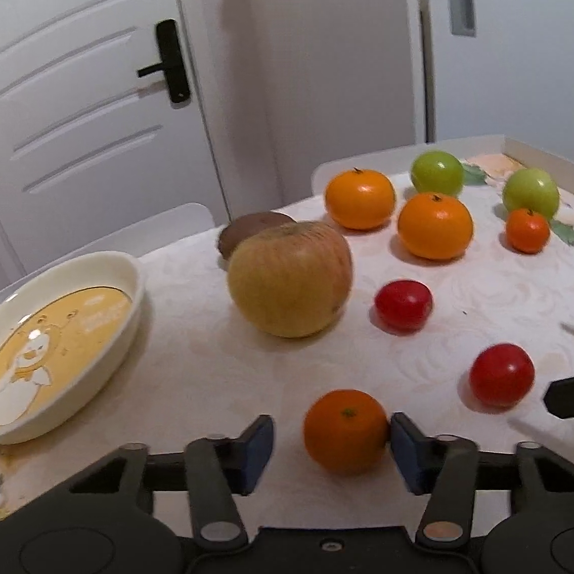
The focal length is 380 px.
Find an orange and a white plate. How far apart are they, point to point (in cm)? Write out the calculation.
Orange: pixel (347, 424), depth ≈ 14.3 cm
White plate: pixel (40, 369), depth ≈ 22.1 cm
Difference in the image plane ≈ 22.6 cm
Depth difference = 22.1 − 14.3 = 7.8 cm
Total distance = √(difference in the image plane² + depth difference²) = √(22.6² + 7.8²) = 23.9 cm
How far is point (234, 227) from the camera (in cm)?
27.4
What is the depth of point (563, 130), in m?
0.528
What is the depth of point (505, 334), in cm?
20.9
